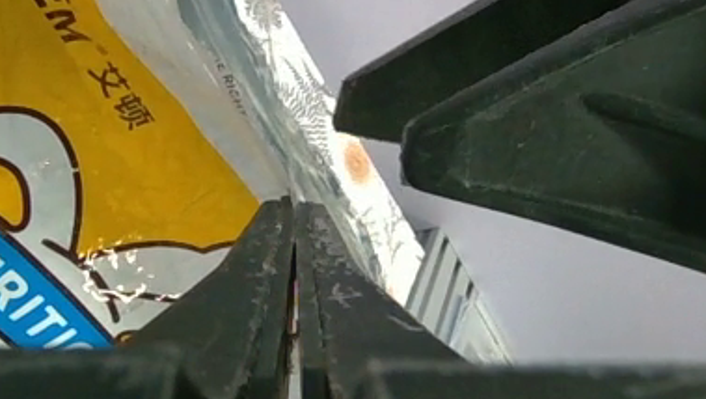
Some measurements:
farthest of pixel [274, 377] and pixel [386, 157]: Pixel [386, 157]
